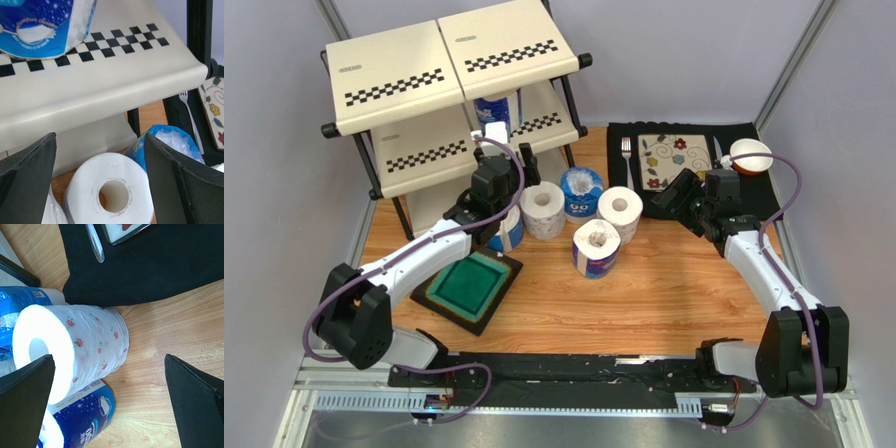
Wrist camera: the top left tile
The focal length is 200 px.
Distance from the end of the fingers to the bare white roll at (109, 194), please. 16.0 centimeters
